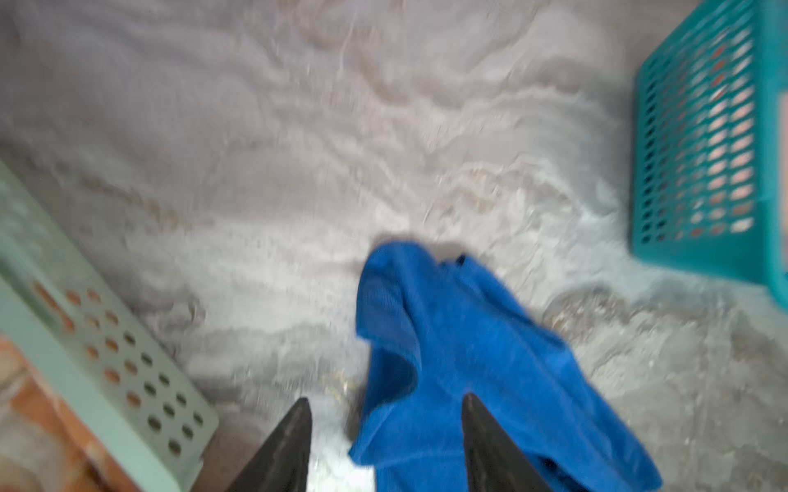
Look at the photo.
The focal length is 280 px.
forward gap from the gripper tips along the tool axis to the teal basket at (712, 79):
18.0 centimetres
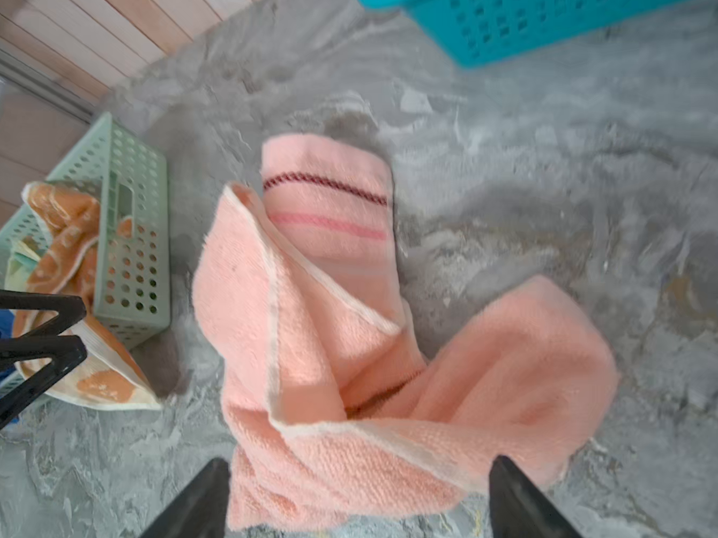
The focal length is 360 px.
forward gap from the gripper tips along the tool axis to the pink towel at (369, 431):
5.4 centimetres
